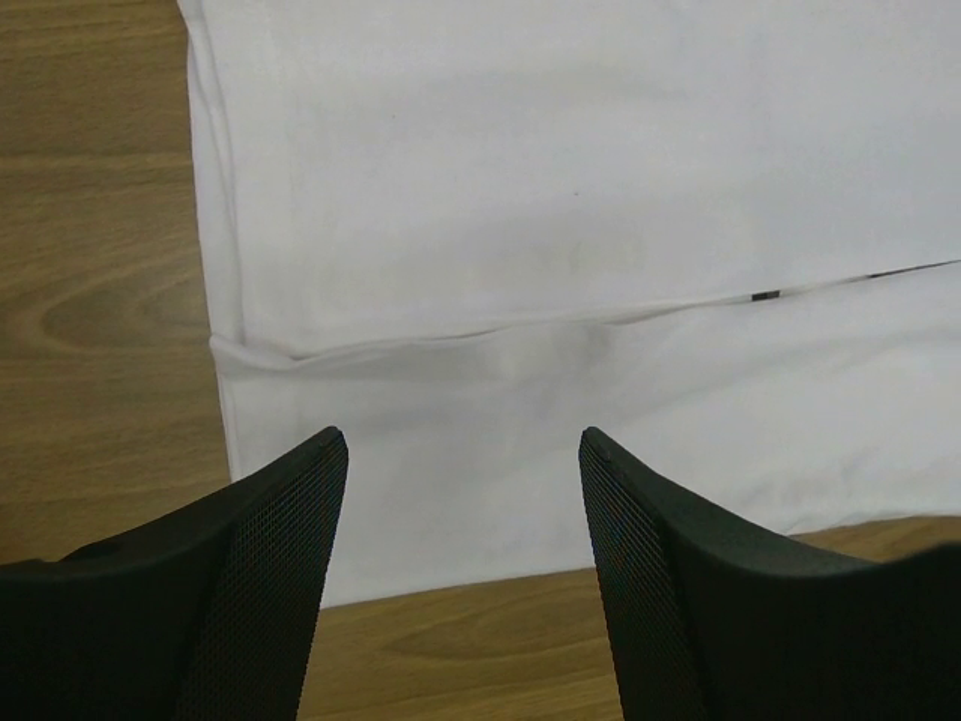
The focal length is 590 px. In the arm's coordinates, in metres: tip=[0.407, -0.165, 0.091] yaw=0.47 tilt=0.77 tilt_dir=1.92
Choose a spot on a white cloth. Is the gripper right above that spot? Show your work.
White cloth: pixel (448, 188)
Where the gripper would land: (445, 397)
Error right in the picture ≈ 0.001 m
Error up in the picture ≈ 0.076 m
Picture right, in the arm's axes = (cos(yaw), sin(yaw)) = (cos(0.47), sin(0.47)) = (0.892, 0.453)
Picture up, in the arm's axes = (-sin(yaw), cos(yaw)) = (-0.453, 0.892)
Move = error right × picture right + error up × picture up = 0.001 × (0.892, 0.453) + 0.076 × (-0.453, 0.892) = (-0.034, 0.068) m
Target = tip + move = (0.407, -0.165) + (-0.034, 0.068) = (0.373, -0.097) m
Length of the move = √((-0.034)² + 0.068²) = 0.076 m
Lined up (within 0.02 m)? 0.076 ≥ 0.02, so no
